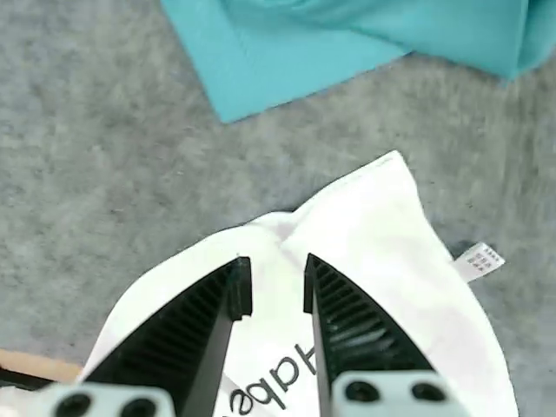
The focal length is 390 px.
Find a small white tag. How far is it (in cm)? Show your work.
Pixel: (479, 260)
Opposite edges: (460, 274), (493, 251)
Size in pixels = sqrt((493 - 460)**2 + (274 - 251)**2) = 40 px
Physical size ~ 1.6 cm
Depth = focal length * physical size / size in pixels = 390 * 1.6 / 40 = 15.6 cm
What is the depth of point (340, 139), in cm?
13.8
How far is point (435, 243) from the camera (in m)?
0.158
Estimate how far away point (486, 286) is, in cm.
16.9
